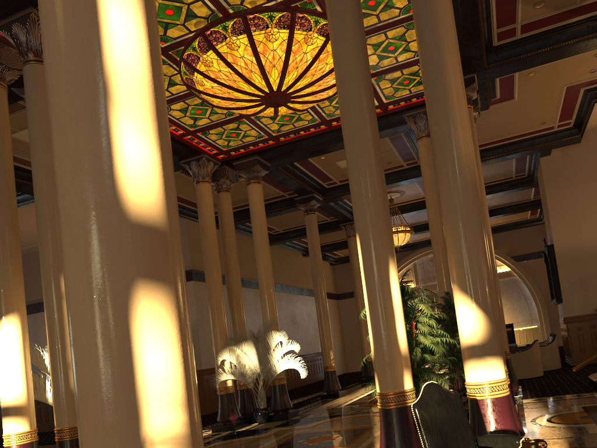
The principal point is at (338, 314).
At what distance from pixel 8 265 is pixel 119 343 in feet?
19.9

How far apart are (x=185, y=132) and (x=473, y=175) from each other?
7.70 meters

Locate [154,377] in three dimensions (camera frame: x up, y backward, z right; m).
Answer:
(-0.18, -1.43, -0.52)

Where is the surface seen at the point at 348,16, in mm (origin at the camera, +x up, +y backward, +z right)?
(2852, -4848, 61)

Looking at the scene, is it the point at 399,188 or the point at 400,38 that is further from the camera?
the point at 399,188

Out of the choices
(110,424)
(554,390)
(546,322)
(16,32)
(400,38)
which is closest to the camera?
(110,424)

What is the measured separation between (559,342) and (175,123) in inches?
814

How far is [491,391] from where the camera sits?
14.2 ft

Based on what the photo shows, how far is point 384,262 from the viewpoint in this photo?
4691 millimetres

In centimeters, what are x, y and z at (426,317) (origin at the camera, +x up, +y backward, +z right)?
(-4, -555, 96)

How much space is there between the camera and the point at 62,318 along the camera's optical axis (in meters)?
5.97

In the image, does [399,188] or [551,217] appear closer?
[551,217]

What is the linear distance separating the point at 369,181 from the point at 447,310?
482cm

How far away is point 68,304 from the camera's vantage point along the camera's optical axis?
4.83ft

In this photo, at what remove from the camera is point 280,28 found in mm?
7146

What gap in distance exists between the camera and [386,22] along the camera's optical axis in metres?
7.71

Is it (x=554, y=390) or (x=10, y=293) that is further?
(x=554, y=390)

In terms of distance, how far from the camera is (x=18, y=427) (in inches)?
242

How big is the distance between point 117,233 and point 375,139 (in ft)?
12.4

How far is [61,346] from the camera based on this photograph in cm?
593

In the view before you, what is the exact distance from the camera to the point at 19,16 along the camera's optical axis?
19.8 ft

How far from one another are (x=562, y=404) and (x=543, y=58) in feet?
19.6

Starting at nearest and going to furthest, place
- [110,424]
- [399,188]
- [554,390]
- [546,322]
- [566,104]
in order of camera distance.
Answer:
[110,424] → [554,390] → [566,104] → [399,188] → [546,322]
